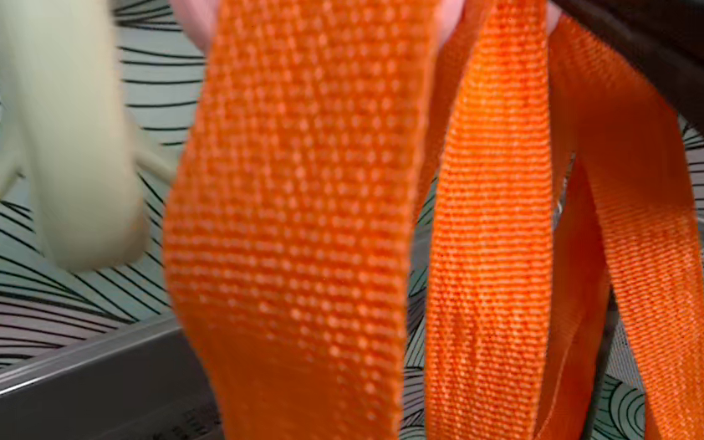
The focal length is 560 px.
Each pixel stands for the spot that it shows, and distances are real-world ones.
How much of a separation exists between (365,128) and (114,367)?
1.294ft

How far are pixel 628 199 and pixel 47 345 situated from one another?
39.7cm

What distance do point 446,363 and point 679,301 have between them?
0.344ft

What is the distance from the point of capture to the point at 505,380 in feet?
0.350

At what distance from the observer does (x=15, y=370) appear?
0.376 m

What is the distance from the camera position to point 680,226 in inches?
6.75

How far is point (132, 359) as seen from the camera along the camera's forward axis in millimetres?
407

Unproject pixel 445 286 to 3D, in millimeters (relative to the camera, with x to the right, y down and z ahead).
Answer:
(18, 13, 111)

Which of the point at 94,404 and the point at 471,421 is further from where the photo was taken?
the point at 94,404

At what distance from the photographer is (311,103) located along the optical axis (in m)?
0.069

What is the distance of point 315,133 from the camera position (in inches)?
2.68

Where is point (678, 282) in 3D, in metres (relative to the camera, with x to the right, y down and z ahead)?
(0.101, 0.019, 0.174)

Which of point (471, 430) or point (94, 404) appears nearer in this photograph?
point (471, 430)

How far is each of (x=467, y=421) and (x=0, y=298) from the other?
37.8 centimetres

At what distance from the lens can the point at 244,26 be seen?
0.074 metres

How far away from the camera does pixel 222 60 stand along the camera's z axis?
7.5cm

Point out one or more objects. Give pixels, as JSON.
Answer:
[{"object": "orange strap", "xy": [298, 245]}]
